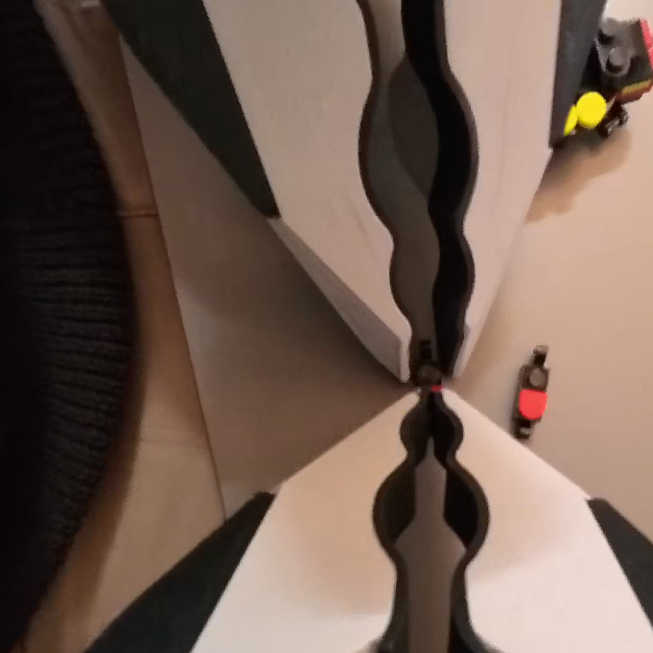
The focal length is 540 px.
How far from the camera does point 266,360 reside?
0.173 meters

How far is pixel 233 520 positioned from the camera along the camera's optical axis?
0.090m

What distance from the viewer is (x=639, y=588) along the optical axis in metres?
0.064

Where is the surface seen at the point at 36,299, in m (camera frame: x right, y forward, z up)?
(-0.092, 0.208, 0.004)

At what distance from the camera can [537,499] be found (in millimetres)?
85

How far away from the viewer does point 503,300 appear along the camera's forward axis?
0.164m

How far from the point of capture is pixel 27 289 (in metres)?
0.208

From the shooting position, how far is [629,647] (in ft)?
0.183

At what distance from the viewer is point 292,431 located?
6.57 inches

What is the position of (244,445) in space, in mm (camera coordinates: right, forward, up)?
(-24, 168, -38)

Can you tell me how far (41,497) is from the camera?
198 mm

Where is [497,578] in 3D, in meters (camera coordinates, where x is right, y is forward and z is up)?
(0.024, 0.069, -0.036)
